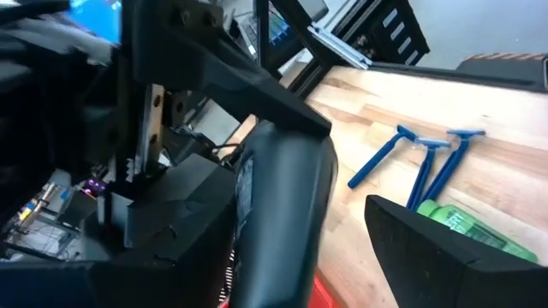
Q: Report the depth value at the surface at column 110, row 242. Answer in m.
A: Around 0.133 m.
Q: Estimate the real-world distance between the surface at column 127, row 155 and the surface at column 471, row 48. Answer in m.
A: Around 1.850 m.
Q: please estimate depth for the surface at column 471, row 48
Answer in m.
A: Around 1.480 m.
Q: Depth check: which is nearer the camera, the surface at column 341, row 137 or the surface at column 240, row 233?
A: The surface at column 240, row 233.
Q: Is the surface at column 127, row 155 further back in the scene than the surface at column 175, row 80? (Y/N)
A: Y.
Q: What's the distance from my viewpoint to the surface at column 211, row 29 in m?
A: Around 0.124 m.
